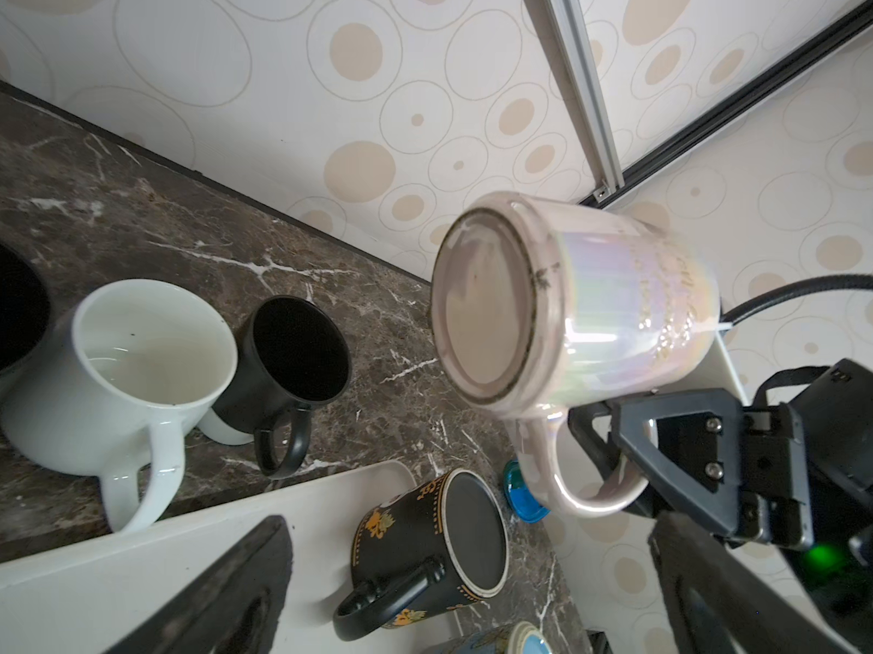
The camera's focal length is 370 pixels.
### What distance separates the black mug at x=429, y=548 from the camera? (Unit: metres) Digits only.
0.302

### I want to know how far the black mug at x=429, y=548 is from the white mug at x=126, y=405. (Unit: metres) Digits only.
0.225

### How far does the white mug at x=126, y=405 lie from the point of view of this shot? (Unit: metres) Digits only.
0.190

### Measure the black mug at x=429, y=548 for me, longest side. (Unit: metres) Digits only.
0.147

